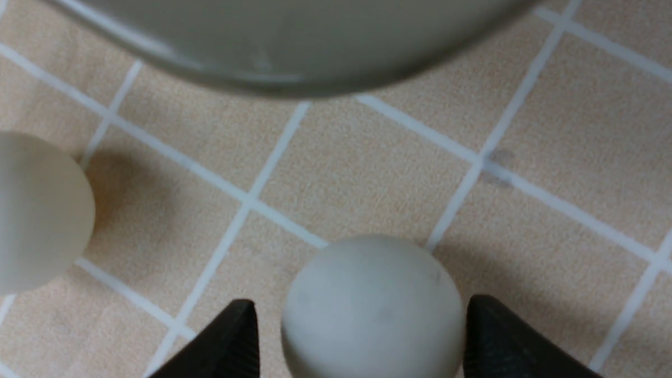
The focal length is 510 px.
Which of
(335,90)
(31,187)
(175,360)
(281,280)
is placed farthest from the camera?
(281,280)

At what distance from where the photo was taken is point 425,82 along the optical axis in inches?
5.22

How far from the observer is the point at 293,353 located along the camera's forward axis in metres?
0.101

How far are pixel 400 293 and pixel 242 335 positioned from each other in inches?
1.30

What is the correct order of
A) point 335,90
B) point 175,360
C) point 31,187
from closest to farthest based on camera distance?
point 335,90, point 175,360, point 31,187

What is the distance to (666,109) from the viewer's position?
0.404 ft

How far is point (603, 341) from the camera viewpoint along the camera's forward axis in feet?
0.400

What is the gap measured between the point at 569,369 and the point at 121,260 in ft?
0.379

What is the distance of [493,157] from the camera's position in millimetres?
129

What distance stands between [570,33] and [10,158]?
13.5 centimetres

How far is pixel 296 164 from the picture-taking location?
13.7 cm

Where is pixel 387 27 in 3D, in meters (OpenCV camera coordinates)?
(0.005, -0.014, 0.045)

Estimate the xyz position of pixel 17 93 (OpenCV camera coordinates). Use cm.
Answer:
(-9.3, -2.8, 15.1)

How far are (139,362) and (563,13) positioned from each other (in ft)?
0.473

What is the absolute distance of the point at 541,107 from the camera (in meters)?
0.128

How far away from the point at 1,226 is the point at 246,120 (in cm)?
6.2

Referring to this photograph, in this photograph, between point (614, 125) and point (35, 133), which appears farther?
point (35, 133)

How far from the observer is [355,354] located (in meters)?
0.093

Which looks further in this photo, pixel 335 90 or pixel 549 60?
pixel 549 60

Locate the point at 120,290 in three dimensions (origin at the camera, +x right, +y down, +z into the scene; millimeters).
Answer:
(-60, 28, 142)

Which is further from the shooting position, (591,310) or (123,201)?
(123,201)

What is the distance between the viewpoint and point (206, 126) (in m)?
0.141
